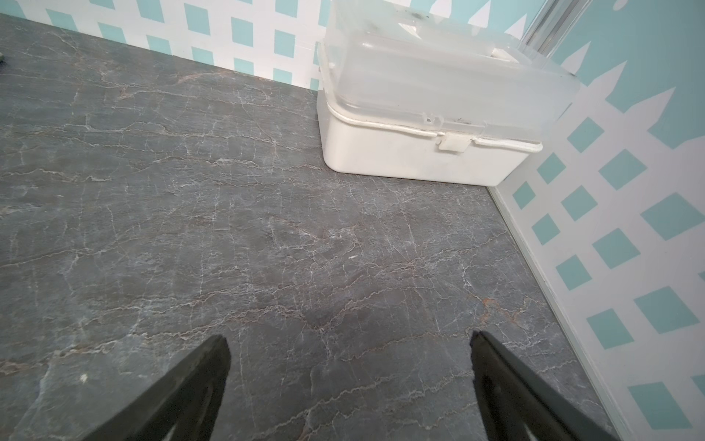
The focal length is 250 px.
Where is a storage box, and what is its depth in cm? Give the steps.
Location: (441, 101)
Edge pixels: (322, 82), (568, 105)
Span in the image = sqrt((568 - 322)**2 + (105 - 82)**2) = 247 px
Real span ~ 25.6 cm
Distance from the camera = focal length * real span / span in the image = 250 * 25.6 / 247 = 25.9 cm
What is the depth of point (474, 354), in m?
0.094
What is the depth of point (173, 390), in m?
0.069
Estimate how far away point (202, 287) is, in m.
0.173
